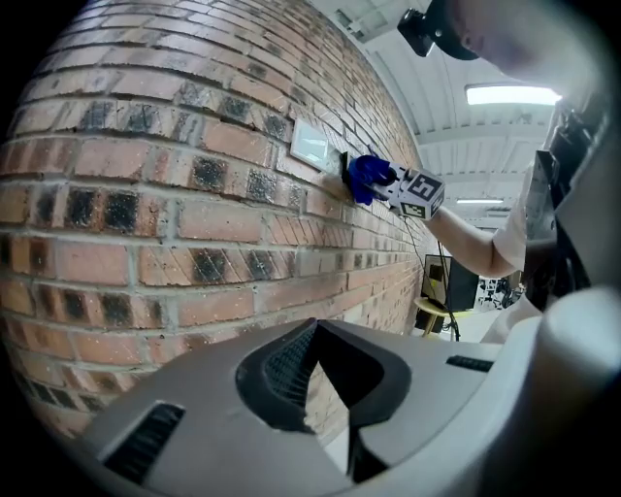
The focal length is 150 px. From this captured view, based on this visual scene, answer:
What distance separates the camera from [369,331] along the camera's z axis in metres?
0.09

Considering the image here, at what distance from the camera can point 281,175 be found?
0.24 metres

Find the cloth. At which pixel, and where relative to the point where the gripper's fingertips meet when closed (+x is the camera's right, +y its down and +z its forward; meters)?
(366, 177), offset (0.112, -0.211, 0.186)

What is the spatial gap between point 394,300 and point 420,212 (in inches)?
27.63

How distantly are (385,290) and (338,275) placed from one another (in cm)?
41.7

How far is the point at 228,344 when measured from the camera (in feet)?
0.22

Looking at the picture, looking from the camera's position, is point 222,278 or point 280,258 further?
point 280,258

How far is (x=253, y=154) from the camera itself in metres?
0.20

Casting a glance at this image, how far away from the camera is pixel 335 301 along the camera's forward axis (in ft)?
1.20

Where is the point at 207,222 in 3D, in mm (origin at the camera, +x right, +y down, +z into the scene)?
(-138, -33, 167)

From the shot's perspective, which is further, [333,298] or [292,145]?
[333,298]

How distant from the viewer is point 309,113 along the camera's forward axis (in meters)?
0.26

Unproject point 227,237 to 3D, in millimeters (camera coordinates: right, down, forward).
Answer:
(-118, -15, 187)

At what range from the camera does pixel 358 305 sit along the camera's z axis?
459 millimetres

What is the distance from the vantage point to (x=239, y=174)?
7.41 inches

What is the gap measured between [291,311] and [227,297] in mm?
128

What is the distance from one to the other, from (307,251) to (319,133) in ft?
0.87

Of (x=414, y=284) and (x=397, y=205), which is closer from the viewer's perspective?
(x=397, y=205)
